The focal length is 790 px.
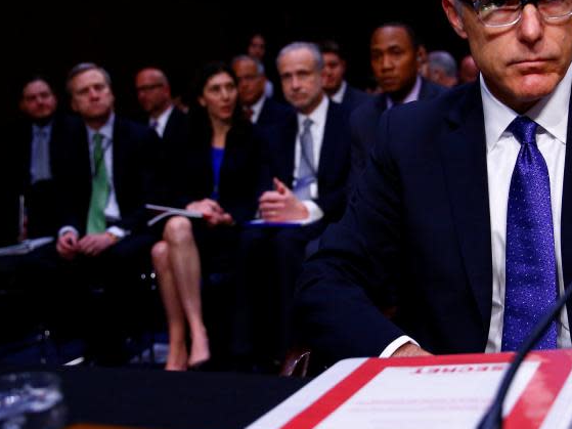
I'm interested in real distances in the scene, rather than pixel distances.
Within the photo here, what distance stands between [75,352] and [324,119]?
1.95 m

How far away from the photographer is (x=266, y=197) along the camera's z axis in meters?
3.68

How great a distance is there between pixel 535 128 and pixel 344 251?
428 mm

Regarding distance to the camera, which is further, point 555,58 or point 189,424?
point 555,58

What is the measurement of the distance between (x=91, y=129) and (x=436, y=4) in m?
6.70

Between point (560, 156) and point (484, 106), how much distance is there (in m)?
0.18

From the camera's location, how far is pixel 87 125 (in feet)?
15.1

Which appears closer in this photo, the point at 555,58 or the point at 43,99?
the point at 555,58

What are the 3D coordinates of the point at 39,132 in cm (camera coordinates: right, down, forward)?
(-164, -55, 550)

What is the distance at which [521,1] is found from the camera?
133cm

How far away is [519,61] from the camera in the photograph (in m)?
1.36

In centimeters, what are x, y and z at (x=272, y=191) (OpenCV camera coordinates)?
(-6, -11, 399)

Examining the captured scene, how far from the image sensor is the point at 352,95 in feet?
14.7

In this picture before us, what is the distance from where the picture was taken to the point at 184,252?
3922 mm

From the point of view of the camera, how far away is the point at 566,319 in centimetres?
138

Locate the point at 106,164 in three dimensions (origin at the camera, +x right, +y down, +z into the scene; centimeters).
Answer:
(-97, -28, 446)

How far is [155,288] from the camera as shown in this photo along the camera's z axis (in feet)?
14.0

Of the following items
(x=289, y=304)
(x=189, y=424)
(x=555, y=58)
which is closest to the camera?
(x=189, y=424)

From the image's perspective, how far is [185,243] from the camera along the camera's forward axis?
392 centimetres

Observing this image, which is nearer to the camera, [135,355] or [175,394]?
[175,394]

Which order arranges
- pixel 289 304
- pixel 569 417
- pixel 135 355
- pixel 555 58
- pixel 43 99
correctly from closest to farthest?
pixel 569 417 → pixel 555 58 → pixel 289 304 → pixel 135 355 → pixel 43 99

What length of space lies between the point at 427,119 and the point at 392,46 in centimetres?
241

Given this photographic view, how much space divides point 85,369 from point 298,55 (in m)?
3.43
